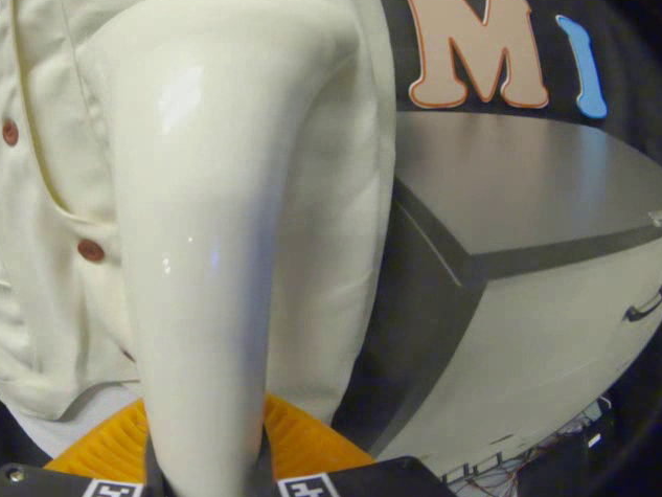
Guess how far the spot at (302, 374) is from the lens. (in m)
0.168 m
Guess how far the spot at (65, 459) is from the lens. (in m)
0.059 m
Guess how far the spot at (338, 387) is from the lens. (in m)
0.179 m
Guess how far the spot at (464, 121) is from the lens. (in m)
0.337 m
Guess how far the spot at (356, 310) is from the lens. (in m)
0.162 m
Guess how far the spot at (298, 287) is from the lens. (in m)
0.150 m
